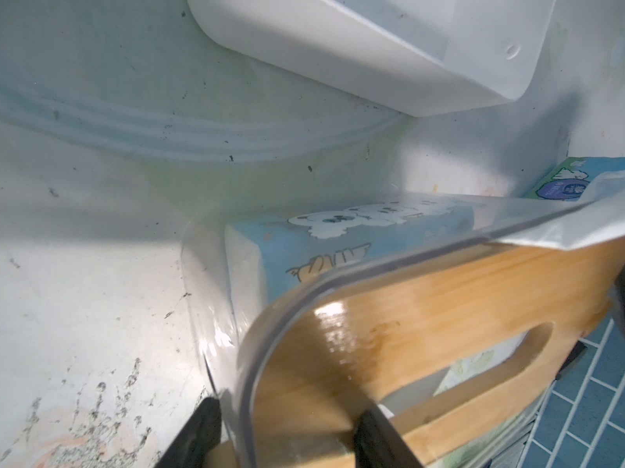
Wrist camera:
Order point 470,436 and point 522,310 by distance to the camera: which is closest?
point 522,310
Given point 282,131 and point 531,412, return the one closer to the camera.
point 282,131
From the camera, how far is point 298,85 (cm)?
15.5 cm
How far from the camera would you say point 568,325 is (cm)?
12.5 cm
